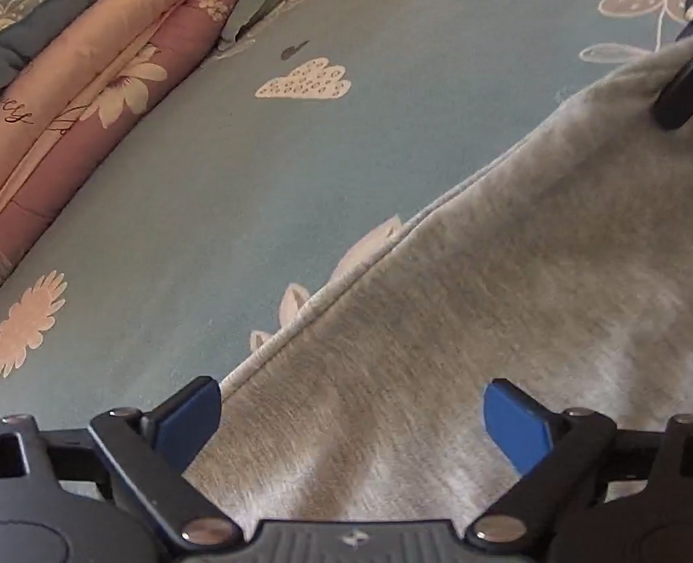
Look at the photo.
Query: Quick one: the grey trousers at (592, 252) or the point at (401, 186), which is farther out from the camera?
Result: The point at (401, 186) is the more distant one.
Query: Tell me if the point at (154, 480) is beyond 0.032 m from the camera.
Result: Yes.
